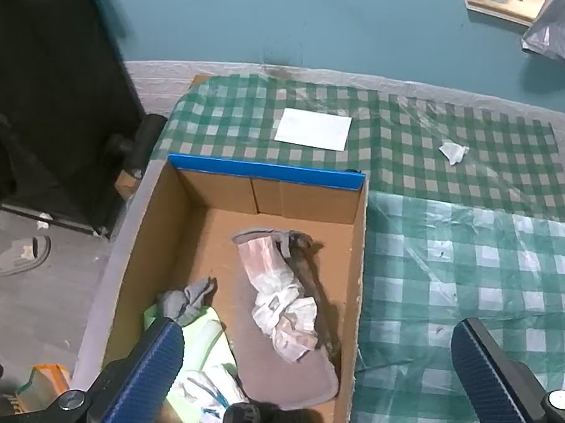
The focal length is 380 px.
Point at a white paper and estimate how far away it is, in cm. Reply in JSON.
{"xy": [302, 127], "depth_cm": 102.8}
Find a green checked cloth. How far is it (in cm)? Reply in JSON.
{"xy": [509, 169], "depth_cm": 97.0}
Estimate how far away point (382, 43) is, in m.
0.95
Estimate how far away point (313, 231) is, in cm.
48.9
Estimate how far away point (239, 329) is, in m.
0.39
